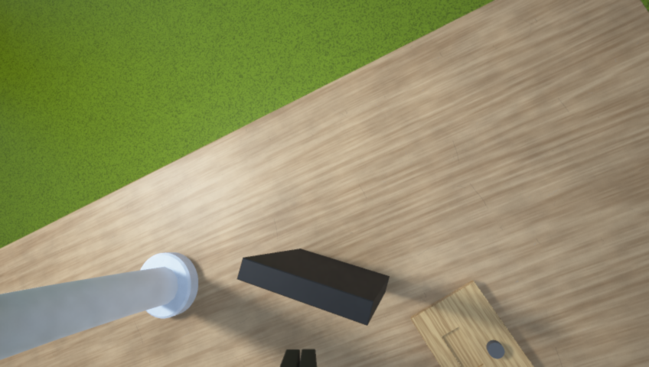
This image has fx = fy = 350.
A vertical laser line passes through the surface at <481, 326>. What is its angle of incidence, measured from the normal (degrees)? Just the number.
0
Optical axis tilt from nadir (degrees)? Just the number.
17
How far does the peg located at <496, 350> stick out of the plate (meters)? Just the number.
0.01
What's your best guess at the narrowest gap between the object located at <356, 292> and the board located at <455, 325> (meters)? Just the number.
0.04
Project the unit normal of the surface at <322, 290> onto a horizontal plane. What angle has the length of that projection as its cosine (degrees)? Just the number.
90
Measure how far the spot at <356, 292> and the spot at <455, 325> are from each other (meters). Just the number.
0.17
